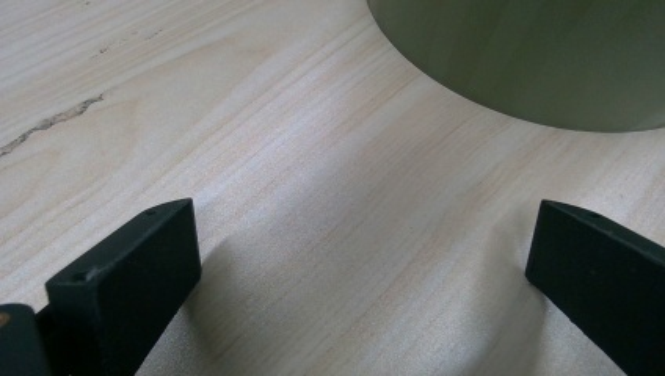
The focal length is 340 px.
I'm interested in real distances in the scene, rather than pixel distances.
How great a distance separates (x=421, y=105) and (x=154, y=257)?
99 millimetres

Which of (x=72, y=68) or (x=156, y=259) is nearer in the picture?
(x=156, y=259)

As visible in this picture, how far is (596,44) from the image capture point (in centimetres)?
9.0

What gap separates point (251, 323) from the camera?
9.1cm

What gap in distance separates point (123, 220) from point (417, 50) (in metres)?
0.117

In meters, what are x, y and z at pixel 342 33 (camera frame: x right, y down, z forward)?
(0.004, -0.065, 0.142)

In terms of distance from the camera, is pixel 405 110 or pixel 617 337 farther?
pixel 405 110

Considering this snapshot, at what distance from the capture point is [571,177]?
0.111 m

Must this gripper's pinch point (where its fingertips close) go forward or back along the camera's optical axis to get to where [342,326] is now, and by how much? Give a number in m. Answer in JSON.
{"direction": "back", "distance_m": 0.023}

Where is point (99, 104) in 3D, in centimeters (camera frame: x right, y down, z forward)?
(-8.7, -3.1, 12.5)

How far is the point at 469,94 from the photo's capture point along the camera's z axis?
4.90 inches

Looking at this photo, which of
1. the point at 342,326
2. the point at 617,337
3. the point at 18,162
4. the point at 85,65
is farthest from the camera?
the point at 85,65

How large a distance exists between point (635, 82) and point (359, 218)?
0.089 metres

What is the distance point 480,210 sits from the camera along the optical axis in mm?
106

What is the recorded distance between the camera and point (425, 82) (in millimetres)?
130

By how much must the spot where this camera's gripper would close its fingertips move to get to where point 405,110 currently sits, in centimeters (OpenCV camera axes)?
(1.7, -3.6, 1.0)

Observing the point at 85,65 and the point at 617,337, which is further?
the point at 85,65

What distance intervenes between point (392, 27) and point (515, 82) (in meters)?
0.052

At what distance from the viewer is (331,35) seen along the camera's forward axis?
0.465ft

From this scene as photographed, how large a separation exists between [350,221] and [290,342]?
38mm

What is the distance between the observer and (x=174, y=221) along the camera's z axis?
0.075 m

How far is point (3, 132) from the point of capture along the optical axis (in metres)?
0.120

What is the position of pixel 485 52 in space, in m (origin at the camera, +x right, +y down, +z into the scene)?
(0.049, -0.043, 0.108)

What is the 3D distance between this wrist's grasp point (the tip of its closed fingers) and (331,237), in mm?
17

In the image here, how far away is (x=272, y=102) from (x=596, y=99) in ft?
0.351

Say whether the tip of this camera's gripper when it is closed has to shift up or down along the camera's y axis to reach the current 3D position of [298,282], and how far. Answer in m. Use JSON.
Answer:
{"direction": "down", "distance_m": 0.019}

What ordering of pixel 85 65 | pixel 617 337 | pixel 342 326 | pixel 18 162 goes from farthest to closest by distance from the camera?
pixel 85 65
pixel 18 162
pixel 342 326
pixel 617 337
